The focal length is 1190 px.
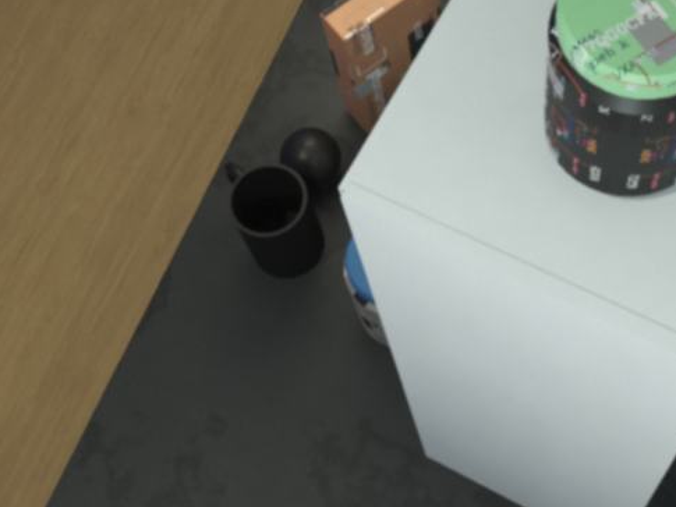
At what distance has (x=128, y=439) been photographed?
1052 mm

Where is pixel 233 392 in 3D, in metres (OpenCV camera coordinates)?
(-0.092, 0.122, 1.054)

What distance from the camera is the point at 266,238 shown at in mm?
997

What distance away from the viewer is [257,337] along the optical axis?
1.07 meters

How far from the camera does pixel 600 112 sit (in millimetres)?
432

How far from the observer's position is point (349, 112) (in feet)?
3.74

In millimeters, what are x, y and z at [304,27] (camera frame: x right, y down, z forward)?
(-33, -225, 1183)

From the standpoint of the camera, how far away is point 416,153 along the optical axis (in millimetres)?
518

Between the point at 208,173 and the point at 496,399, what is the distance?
5.016 feet

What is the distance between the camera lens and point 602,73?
1.356 ft

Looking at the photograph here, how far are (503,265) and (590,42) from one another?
0.11m

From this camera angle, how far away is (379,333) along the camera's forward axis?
40.04 inches

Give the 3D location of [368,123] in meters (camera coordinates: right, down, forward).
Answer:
(0.029, -0.122, 1.114)

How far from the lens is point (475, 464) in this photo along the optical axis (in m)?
0.92

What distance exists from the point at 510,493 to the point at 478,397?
0.893ft

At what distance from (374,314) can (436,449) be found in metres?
0.12
